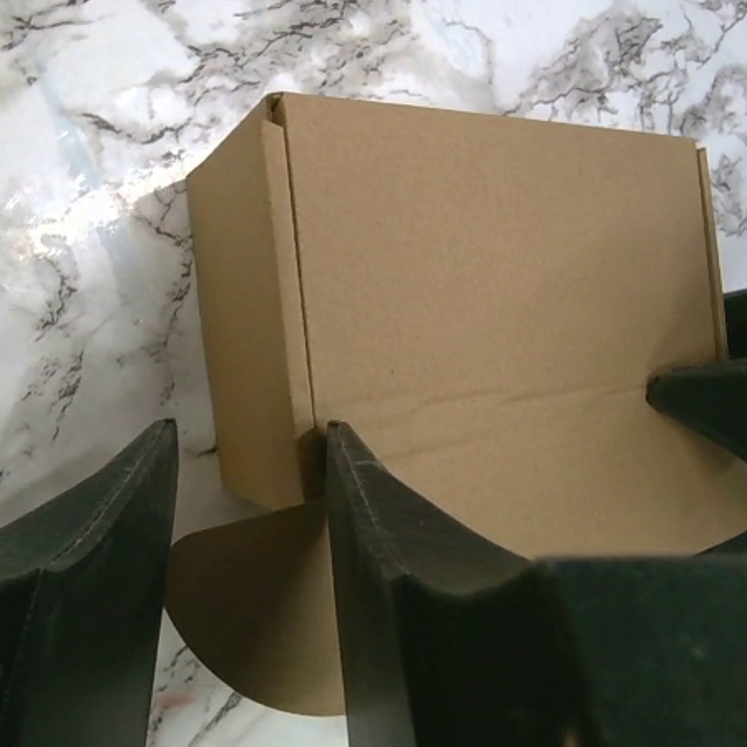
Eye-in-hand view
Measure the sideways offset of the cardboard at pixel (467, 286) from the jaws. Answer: Something like 5.6 centimeters to the right.
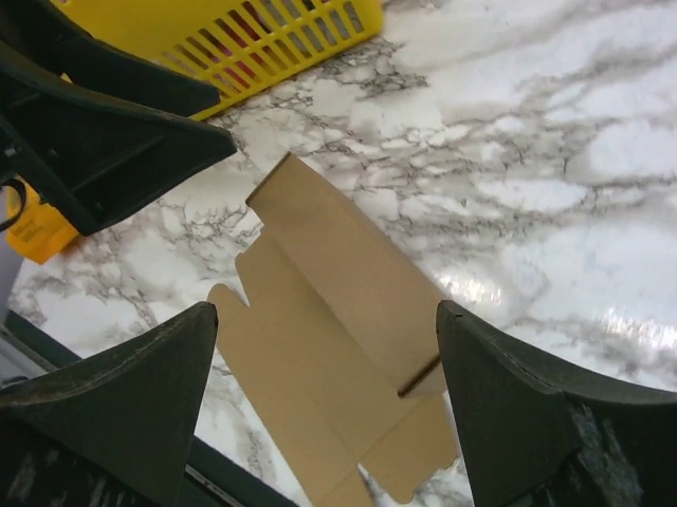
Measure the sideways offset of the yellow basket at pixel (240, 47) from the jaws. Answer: Something like 8.5 centimeters to the left.
